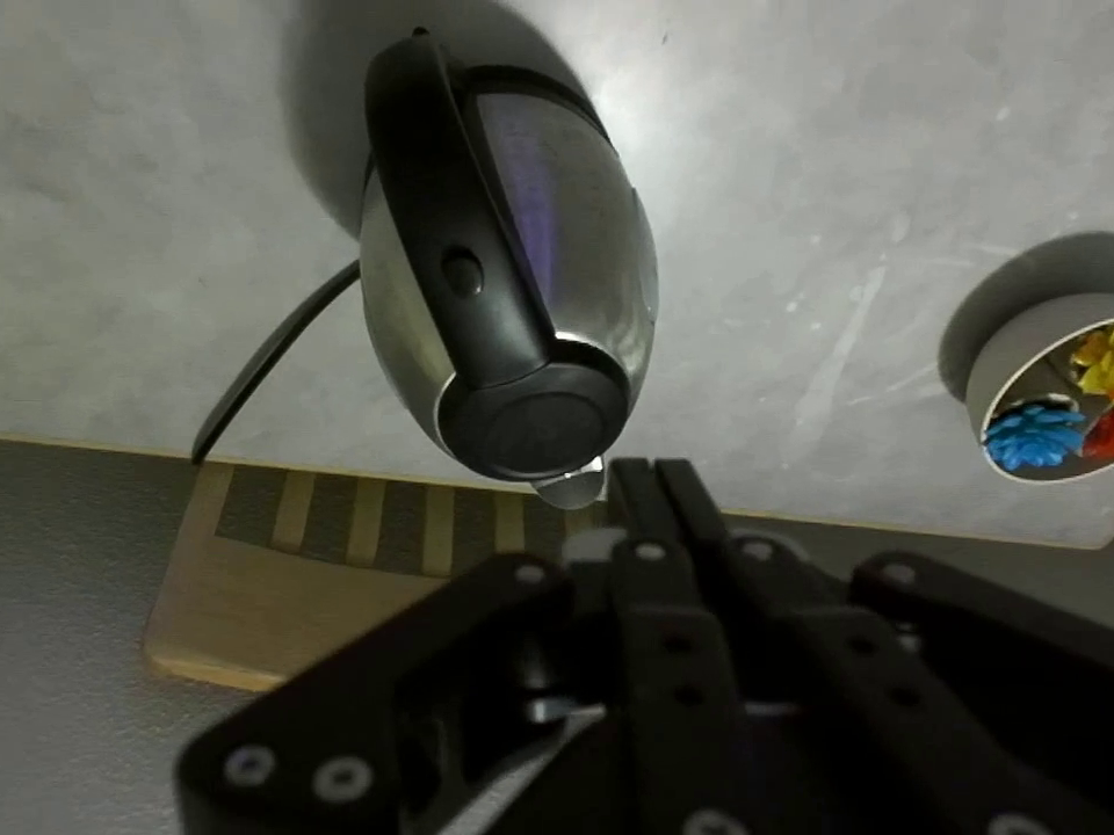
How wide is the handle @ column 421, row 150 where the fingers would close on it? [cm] approx. 3.6 cm
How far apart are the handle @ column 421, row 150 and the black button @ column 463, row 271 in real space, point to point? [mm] approx. 46 mm
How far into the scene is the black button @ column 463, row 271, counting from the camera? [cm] approx. 31.5 cm
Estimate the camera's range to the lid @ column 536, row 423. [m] approx. 0.360 m
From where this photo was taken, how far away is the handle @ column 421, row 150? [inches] approx. 12.1 in
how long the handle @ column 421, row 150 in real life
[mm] approx. 138 mm
